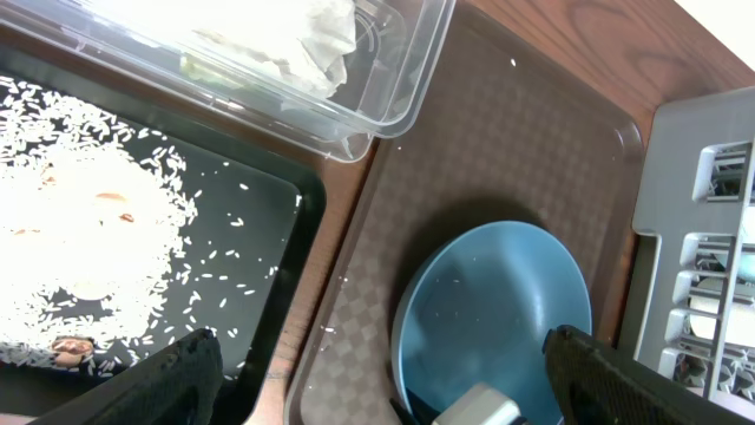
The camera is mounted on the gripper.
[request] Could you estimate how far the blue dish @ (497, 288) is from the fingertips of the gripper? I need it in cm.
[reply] 28.6 cm from the fingertips.
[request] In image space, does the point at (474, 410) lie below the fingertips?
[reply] Yes.
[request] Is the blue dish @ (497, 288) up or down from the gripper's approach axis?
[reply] Move the gripper down.
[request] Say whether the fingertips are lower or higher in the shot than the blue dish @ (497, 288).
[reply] In the shot, the fingertips appear lower than the blue dish @ (497, 288).
